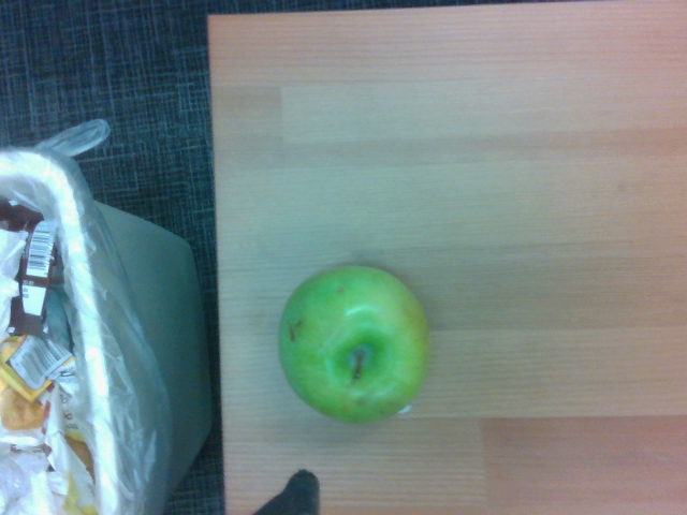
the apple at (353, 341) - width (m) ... 0.066
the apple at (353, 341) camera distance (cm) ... 28.0
